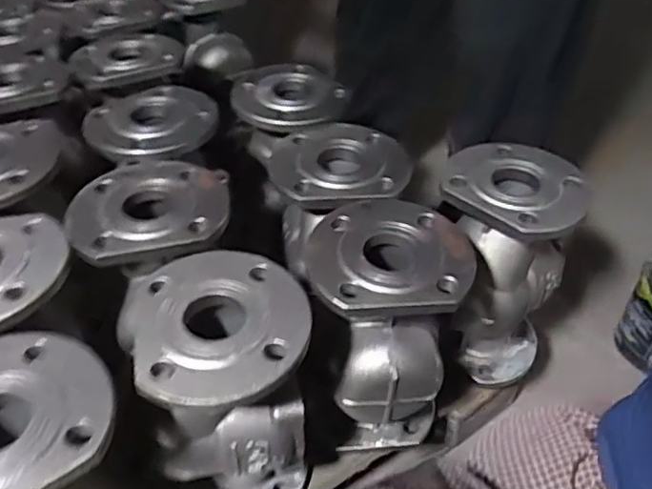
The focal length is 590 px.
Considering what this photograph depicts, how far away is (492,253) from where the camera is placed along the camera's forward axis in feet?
2.11

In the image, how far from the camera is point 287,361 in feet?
1.55

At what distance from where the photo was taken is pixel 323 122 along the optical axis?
0.72 metres

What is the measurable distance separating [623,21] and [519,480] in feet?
3.18

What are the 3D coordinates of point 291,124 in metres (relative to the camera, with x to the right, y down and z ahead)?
(-0.043, -0.149, 0.729)

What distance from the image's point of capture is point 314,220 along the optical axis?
68.6cm

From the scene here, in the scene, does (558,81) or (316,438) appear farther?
(558,81)

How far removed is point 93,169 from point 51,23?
36.1 cm

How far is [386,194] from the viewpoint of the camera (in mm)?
627

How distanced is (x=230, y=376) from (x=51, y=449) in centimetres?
12.9

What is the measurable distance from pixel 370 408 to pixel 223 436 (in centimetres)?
15.8

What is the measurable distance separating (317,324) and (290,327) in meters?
0.08

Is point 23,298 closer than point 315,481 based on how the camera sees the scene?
Yes

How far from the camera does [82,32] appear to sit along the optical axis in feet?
2.99

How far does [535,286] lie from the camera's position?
681 millimetres

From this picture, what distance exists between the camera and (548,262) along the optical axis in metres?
0.70

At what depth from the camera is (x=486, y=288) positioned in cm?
64.4

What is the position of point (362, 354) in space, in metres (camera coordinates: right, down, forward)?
(0.036, 0.108, 0.579)

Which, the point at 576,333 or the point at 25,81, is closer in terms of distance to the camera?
the point at 25,81

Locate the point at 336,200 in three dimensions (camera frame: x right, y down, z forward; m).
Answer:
(0.011, -0.047, 0.625)

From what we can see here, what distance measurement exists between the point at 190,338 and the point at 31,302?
0.506ft

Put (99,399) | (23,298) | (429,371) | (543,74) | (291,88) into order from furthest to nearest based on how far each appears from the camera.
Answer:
(543,74), (291,88), (429,371), (23,298), (99,399)

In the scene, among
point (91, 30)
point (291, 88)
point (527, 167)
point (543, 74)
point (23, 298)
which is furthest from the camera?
point (543, 74)
